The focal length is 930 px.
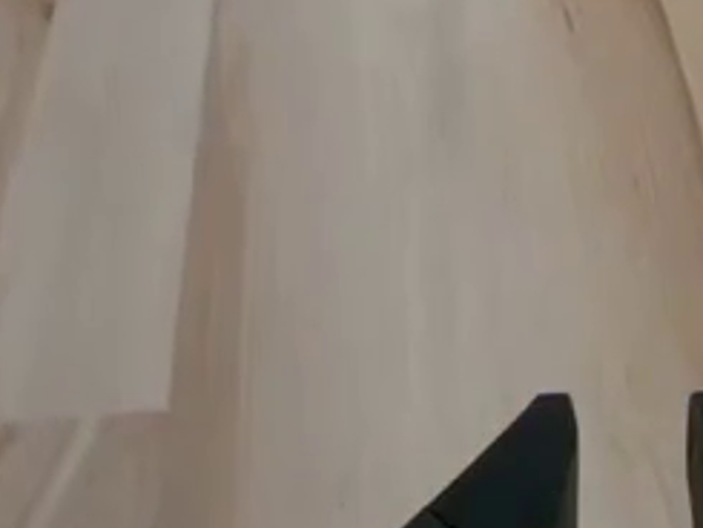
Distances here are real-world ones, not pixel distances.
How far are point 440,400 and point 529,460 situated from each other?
5.08 inches

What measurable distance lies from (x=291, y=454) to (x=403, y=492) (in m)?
0.026

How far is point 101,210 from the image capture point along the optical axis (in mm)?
254

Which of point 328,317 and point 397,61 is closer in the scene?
point 328,317

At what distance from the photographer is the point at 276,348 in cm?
22.5

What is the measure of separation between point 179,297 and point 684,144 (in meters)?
0.139

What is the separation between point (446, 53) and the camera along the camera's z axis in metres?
0.279

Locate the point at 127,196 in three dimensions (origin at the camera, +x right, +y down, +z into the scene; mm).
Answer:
(-55, -17, 256)

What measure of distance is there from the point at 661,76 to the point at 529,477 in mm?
215

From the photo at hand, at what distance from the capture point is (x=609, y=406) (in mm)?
206

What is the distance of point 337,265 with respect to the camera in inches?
9.32

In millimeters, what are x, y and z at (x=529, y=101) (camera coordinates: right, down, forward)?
(51, -47, 265)

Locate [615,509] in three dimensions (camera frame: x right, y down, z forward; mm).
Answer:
(56, 53, 192)

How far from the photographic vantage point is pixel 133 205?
10.02 inches

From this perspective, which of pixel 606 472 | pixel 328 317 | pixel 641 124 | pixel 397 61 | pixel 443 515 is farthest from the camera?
pixel 397 61

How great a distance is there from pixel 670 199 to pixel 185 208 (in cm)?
12.6

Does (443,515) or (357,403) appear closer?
(443,515)

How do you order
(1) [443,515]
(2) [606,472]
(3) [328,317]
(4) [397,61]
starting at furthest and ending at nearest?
(4) [397,61] > (3) [328,317] > (2) [606,472] > (1) [443,515]

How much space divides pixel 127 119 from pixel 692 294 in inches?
6.28

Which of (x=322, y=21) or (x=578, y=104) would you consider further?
(x=322, y=21)

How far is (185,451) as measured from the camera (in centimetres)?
21.2

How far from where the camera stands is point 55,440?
0.712 ft

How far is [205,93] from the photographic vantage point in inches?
10.90
